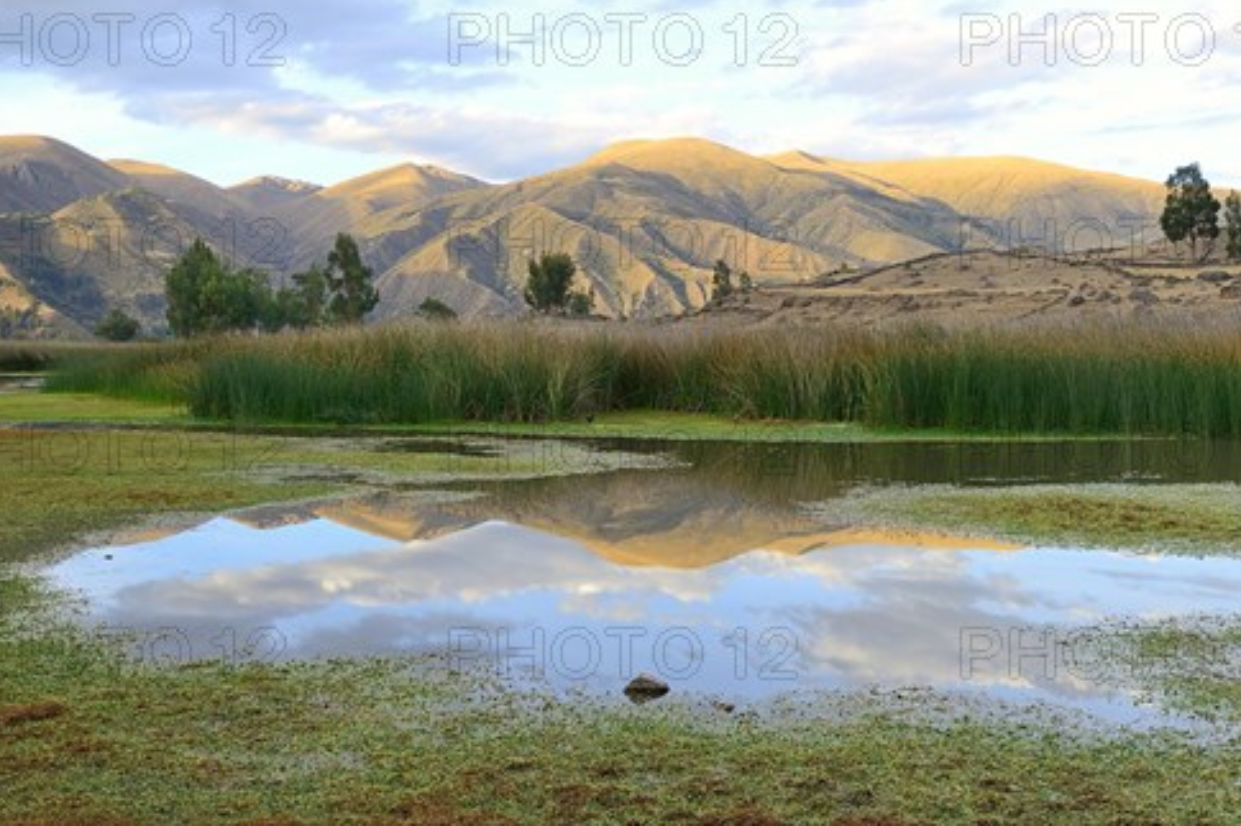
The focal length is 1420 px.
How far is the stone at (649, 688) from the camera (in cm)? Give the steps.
Endpoints: (623, 693), (668, 683)
Actual span ≈ 18.8 cm
Apparent span = √((668 − 623)² + (693 − 683)²) = 46 px
Distance = focal length × actual span / apparent span = 1420 × 18.8 / 46 = 580.3 cm
